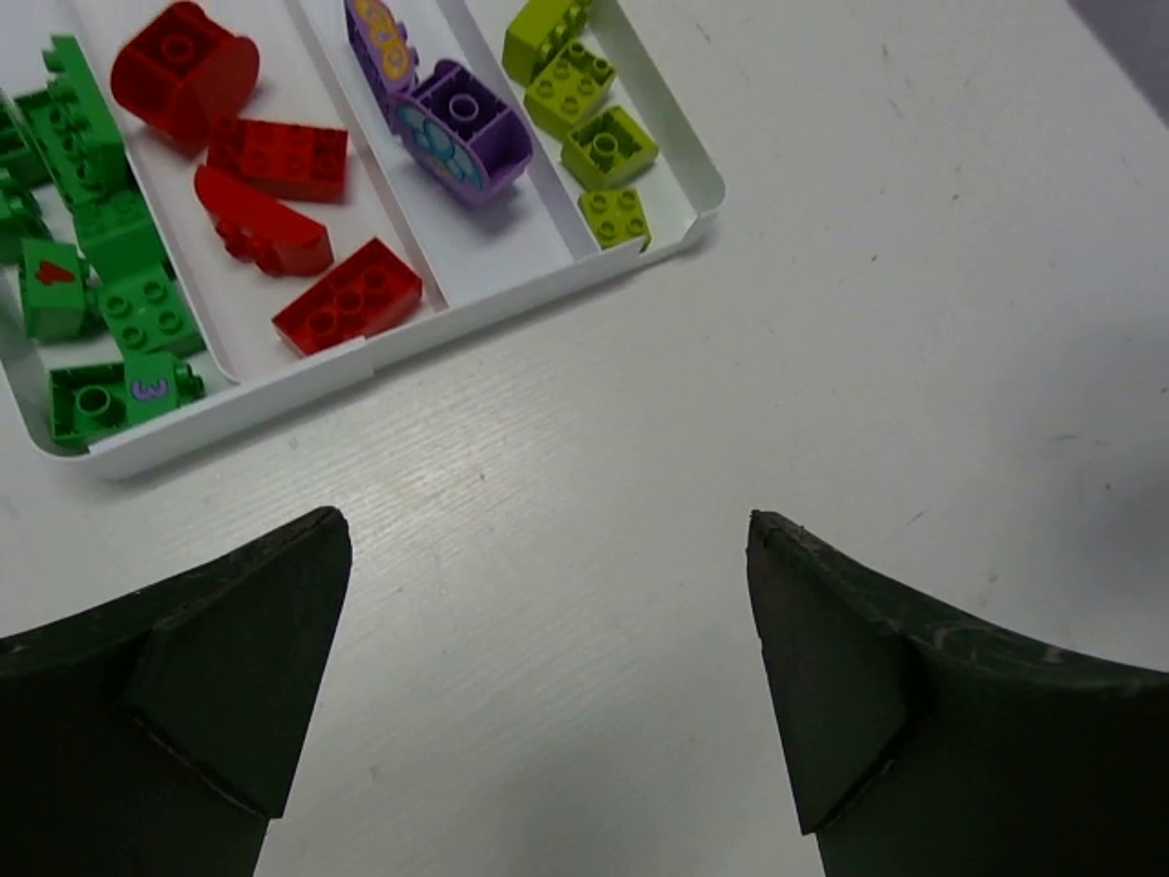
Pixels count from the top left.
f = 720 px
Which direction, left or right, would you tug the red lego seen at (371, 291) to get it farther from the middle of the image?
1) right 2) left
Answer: 2) left
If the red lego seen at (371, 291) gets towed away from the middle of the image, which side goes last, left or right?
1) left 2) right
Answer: 2) right
